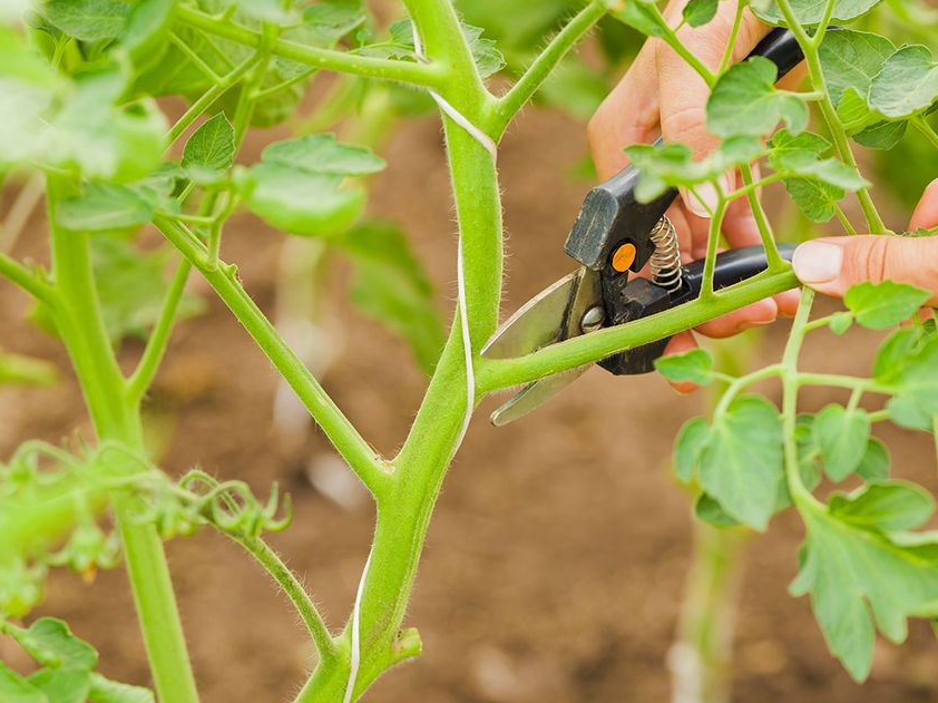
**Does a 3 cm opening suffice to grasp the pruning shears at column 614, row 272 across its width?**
No

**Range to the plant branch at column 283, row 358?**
Roughly 69.5 cm

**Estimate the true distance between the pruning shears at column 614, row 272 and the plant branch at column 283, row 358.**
Roughly 14.8 cm

